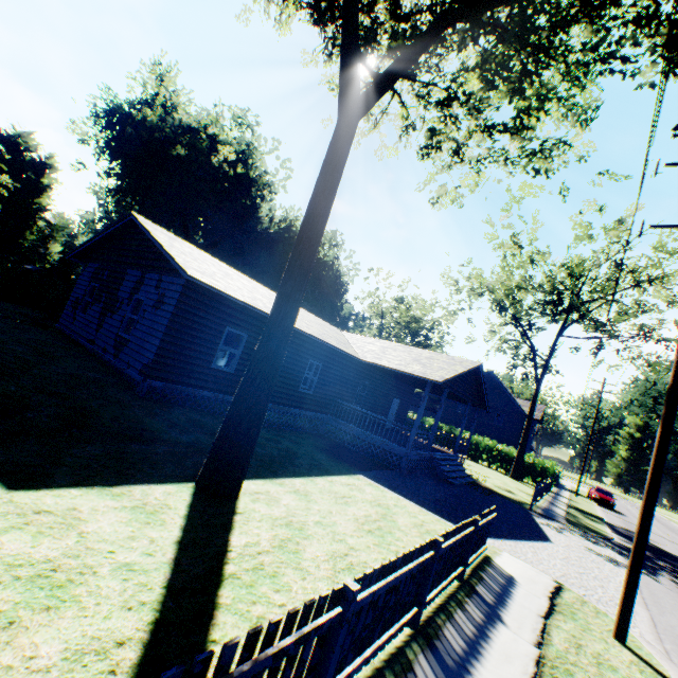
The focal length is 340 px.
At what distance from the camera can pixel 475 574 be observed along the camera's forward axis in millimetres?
7184

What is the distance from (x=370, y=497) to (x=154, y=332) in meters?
8.71

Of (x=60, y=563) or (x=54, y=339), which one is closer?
(x=60, y=563)

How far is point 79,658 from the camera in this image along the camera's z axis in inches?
116

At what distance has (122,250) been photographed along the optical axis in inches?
587

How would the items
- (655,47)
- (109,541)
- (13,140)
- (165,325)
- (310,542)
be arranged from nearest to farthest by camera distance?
(109,541) → (310,542) → (655,47) → (165,325) → (13,140)

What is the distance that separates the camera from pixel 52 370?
30.6 ft

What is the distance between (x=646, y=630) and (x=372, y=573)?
8.73 meters

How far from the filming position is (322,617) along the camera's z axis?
111 inches

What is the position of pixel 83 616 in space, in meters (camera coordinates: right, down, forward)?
(-2.52, 2.73, 3.34)

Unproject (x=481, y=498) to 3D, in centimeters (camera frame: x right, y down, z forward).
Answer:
(678, 759, 1614)

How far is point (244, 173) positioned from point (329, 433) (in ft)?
118

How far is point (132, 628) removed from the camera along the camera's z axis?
339cm

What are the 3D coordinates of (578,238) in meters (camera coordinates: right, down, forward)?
(18.25, -7.61, 25.78)

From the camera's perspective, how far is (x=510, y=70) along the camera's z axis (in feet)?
23.7

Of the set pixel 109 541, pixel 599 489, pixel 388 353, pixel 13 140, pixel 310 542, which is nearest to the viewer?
pixel 109 541

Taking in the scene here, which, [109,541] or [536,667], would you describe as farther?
[536,667]

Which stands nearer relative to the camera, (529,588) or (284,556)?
(284,556)

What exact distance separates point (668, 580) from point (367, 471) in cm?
1214

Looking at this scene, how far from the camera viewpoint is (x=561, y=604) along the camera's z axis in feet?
23.7

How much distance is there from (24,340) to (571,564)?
741 inches

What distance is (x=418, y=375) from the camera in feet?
51.3

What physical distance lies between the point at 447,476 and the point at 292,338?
34.2ft
